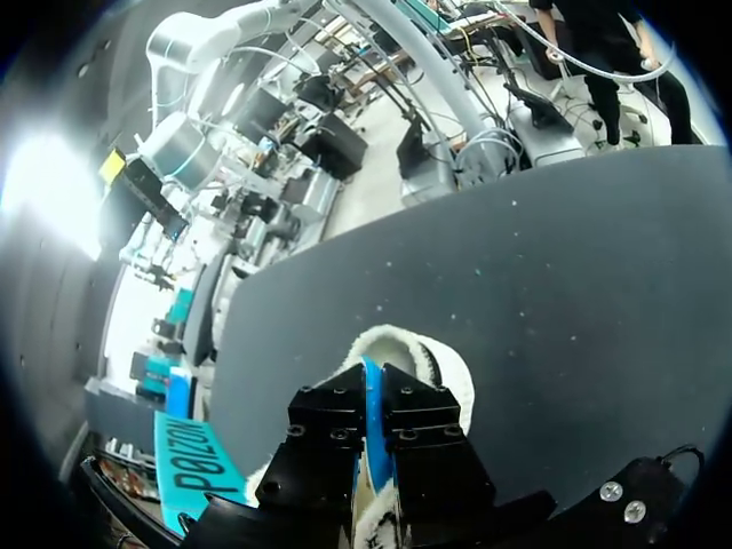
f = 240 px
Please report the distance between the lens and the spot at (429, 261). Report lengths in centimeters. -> 19.9
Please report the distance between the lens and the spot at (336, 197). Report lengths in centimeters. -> 204.1
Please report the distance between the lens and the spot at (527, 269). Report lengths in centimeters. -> 13.9
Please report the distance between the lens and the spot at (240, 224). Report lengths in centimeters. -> 317.2
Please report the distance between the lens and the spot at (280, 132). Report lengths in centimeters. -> 181.7
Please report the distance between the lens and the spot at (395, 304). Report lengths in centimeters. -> 20.7
